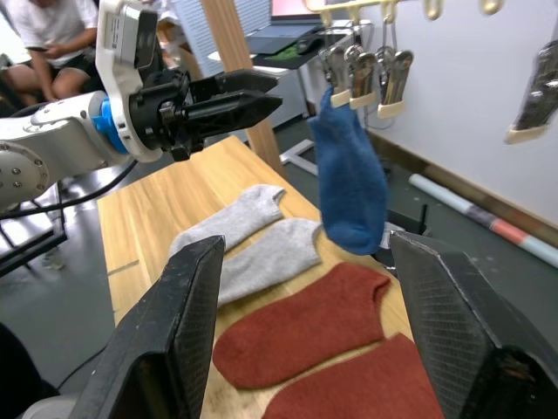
depth reading for point <265, 336>	34 centimetres
further back: point <295, 207> or point <467, 198>	Point <467, 198>
depth to point <207, 195>	58 centimetres
distance camera to point <377, 333>	32 centimetres
dist point <377, 333> to point <295, 207>	22 centimetres
point <261, 344> depth value	33 centimetres
point <265, 336> distance from point <261, 344>	1 centimetre
straight-line distance point <467, 198> to point <207, 195>	102 centimetres
